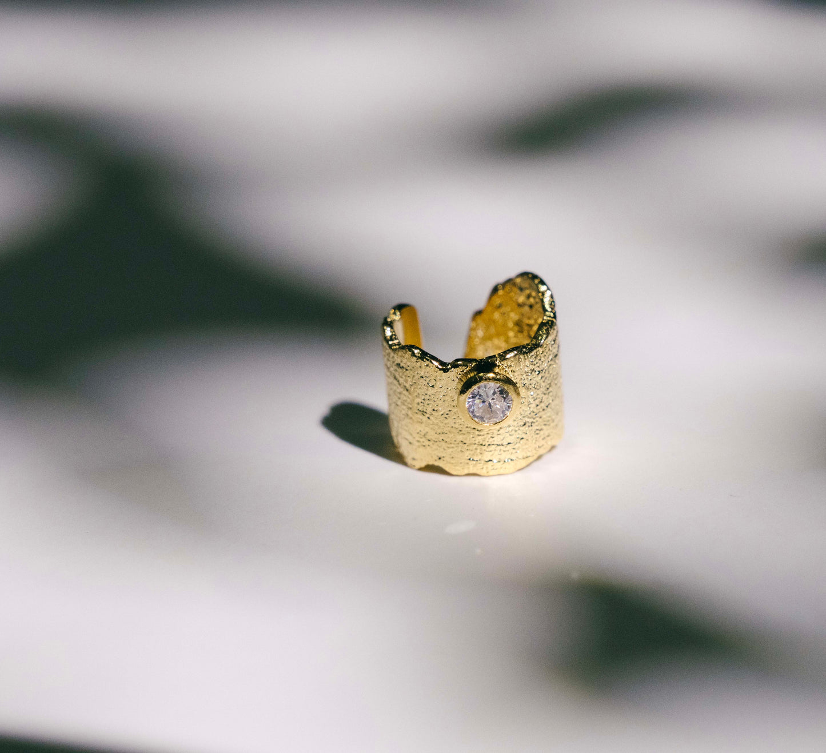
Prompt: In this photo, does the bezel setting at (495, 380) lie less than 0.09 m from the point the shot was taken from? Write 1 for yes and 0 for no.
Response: 0

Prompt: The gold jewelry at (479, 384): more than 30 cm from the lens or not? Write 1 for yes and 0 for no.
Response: 0

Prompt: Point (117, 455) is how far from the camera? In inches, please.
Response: 4.8

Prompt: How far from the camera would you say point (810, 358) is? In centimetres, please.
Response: 13.1

